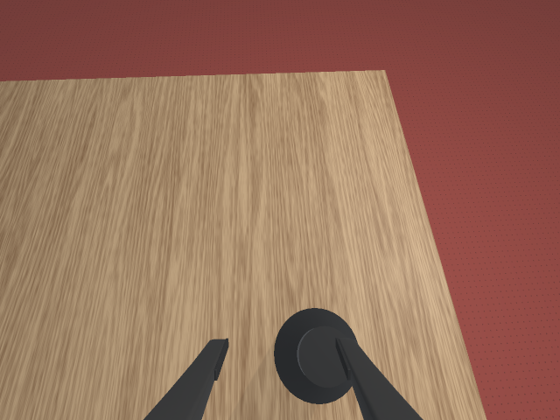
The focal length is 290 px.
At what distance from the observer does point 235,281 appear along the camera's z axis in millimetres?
298

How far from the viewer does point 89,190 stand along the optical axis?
339 mm

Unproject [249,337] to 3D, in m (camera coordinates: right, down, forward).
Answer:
(-0.029, 0.121, 0.276)

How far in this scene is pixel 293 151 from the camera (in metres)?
0.36

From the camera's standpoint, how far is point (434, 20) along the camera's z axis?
1969 mm

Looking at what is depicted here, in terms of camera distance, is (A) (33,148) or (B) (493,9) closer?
(A) (33,148)

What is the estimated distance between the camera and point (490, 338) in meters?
1.15

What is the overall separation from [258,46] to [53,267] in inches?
74.26

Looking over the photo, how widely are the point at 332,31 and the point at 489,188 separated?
135.5 cm

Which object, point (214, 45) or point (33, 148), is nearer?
point (33, 148)

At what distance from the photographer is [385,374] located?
0.870 ft

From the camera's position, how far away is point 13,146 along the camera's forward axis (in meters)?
0.36

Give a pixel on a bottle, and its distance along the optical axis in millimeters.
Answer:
(312, 355), 158 millimeters

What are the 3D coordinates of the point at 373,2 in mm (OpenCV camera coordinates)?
(657, -1465, 2044)

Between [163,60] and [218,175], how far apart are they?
5.856 ft

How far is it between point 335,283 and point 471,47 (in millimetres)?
2249

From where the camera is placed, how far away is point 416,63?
1793mm

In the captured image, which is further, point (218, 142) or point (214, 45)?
point (214, 45)
